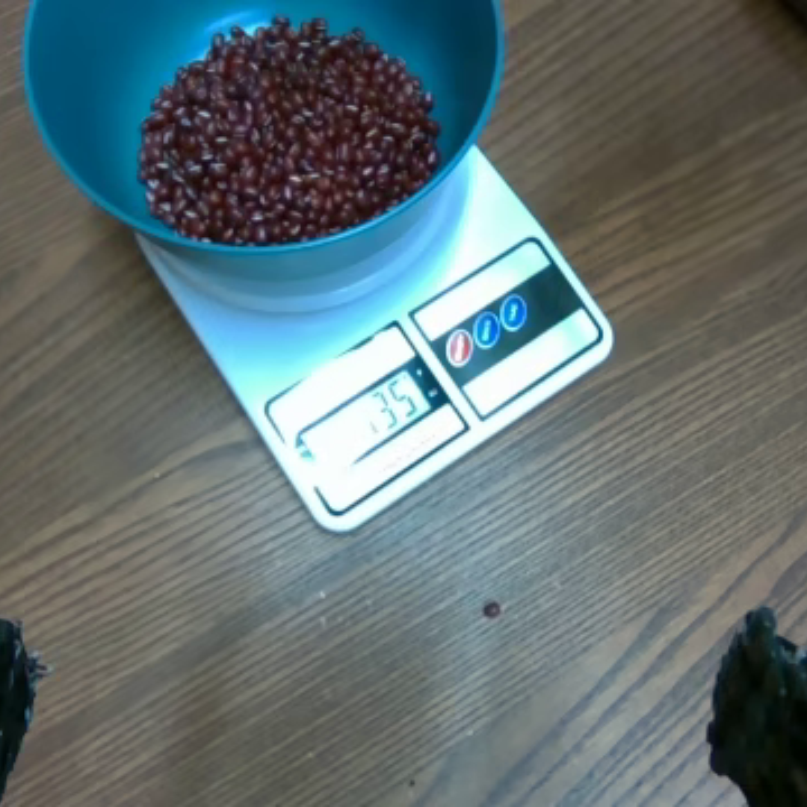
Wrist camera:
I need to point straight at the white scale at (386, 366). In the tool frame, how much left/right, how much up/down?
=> Right 0.1 cm, down 4.8 cm
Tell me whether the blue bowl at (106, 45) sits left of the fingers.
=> Yep
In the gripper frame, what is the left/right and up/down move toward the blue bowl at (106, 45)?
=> Left 10.9 cm, up 7.4 cm
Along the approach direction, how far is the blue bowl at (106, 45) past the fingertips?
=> 24.5 cm
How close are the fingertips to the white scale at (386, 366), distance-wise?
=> 21.8 cm
